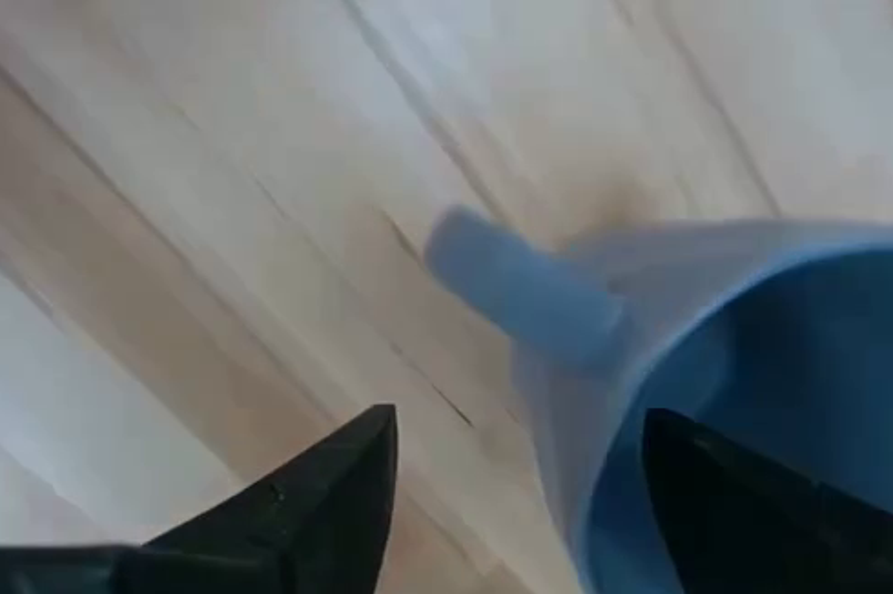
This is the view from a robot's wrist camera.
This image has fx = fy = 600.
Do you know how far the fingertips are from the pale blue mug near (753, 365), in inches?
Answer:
Something like 4.0 inches.
